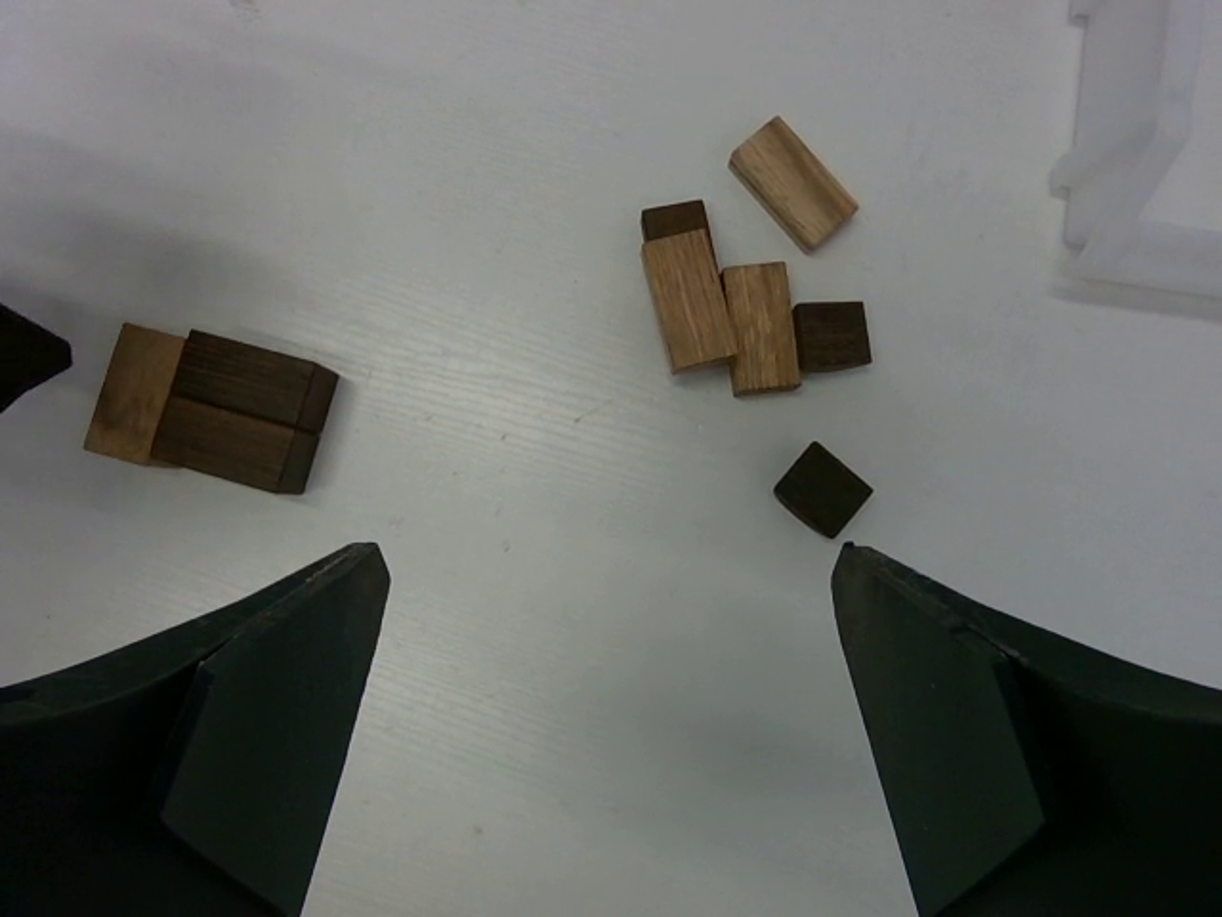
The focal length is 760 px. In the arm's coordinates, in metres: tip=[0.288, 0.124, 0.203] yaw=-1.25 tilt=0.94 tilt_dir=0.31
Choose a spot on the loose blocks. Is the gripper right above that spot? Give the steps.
Loose blocks: pixel (745, 316)
Where the gripper would land: (605, 536)
Error right in the image ≈ 0.064 m
Error up in the image ≈ 0.101 m
Image right, in the arm's axes = (cos(yaw), sin(yaw)) = (cos(-1.25), sin(-1.25)) = (0.315, -0.949)
Image up, in the arm's axes = (-sin(yaw), cos(yaw)) = (0.949, 0.315)
Move = error right * image right + error up * image up = 0.064 * (0.315, -0.949) + 0.101 * (0.949, 0.315) = (0.116, -0.029) m
New position = tip + move = (0.288, 0.124) + (0.116, -0.029) = (0.404, 0.095) m
Length of the move = sqrt(0.116^2 + (-0.029)^2) = 0.120 m
Lined up (within 0.02 m)? 0.120 >= 0.02, so no
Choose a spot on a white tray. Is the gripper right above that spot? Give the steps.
White tray: pixel (1146, 172)
Where the gripper would land: (605, 536)
Error right in the image ≈ 0.224 m
Error up in the image ≈ 0.150 m
Image right, in the arm's axes = (cos(yaw), sin(yaw)) = (cos(-1.25), sin(-1.25)) = (0.315, -0.949)
Image up, in the arm's axes = (-sin(yaw), cos(yaw)) = (0.949, 0.315)
Move = error right * image right + error up * image up = 0.224 * (0.315, -0.949) + 0.150 * (0.949, 0.315) = (0.213, -0.165) m
New position = tip + move = (0.288, 0.124) + (0.213, -0.165) = (0.501, -0.041) m
Length of the move = sqrt(0.213^2 + (-0.165)^2) = 0.269 m
Lined up (within 0.02 m)? 0.269 >= 0.02, so no
